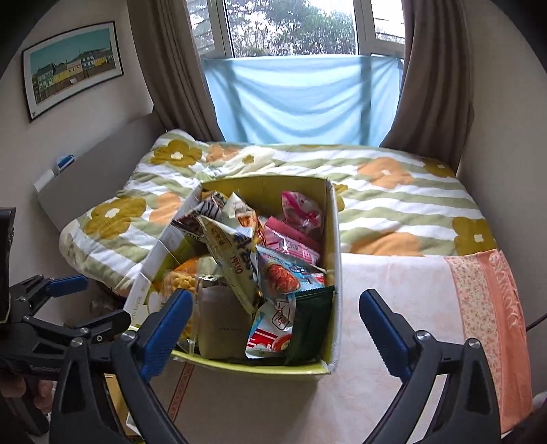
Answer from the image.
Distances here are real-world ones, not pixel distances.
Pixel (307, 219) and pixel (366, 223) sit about 15.9 inches from each other.
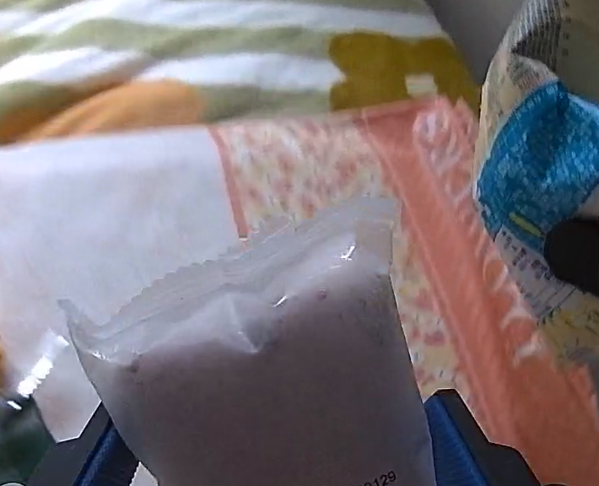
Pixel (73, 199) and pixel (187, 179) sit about 2.8 inches from each other.
